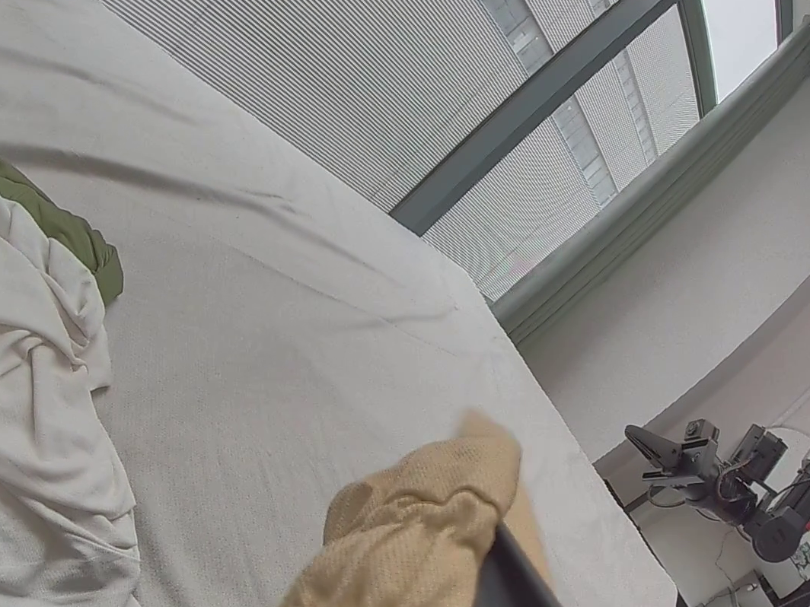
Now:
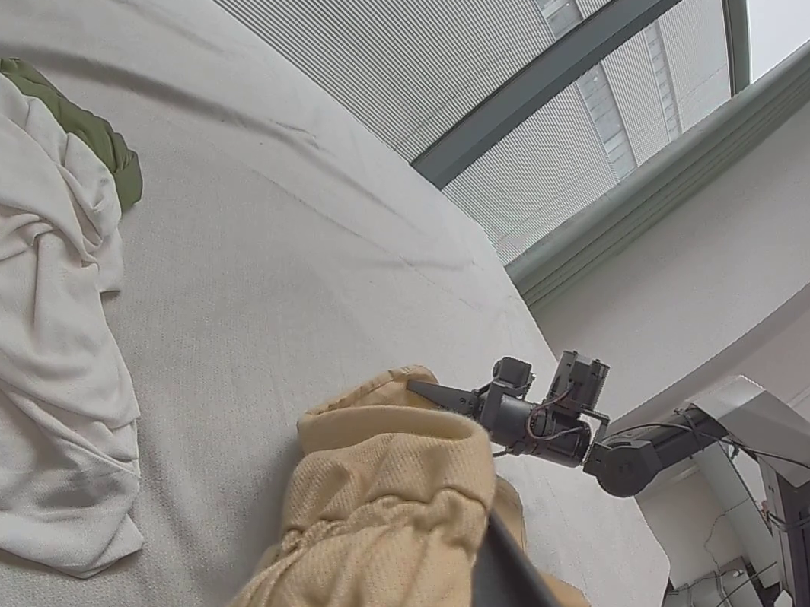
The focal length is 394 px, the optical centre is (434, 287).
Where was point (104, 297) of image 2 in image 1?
[95, 394]
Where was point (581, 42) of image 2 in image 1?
[554, 75]
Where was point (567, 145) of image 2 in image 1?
[542, 183]
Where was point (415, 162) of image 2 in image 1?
[394, 211]
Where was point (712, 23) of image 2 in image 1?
[676, 47]
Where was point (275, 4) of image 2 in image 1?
[247, 66]
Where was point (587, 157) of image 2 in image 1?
[562, 192]
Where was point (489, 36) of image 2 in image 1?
[458, 83]
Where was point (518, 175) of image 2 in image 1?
[496, 215]
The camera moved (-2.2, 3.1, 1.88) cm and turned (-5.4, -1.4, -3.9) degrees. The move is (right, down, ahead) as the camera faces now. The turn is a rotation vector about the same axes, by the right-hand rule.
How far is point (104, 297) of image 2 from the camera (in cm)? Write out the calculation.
Same point in image 1: (95, 394)
Lens distortion: too large to triangulate
Depth by eye ≈ 21.3 cm
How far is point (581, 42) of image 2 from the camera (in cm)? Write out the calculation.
Same point in image 1: (554, 75)
Lens distortion: too large to triangulate
Depth by eye ≈ 126.0 cm
